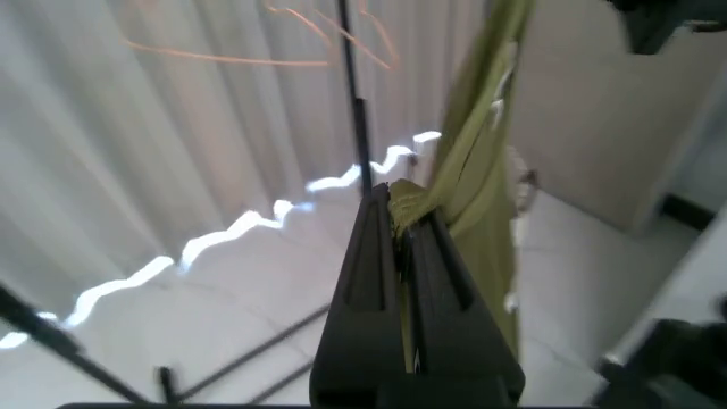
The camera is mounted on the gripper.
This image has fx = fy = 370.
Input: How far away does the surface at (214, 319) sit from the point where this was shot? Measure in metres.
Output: 1.282 metres
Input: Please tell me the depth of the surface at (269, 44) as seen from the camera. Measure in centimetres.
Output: 122.5 centimetres
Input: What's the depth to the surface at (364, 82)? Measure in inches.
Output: 59.2 inches
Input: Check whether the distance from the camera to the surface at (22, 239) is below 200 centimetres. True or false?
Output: true
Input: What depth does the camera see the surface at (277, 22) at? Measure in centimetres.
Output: 120.7 centimetres
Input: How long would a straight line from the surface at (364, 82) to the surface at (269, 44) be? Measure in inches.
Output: 16.7 inches
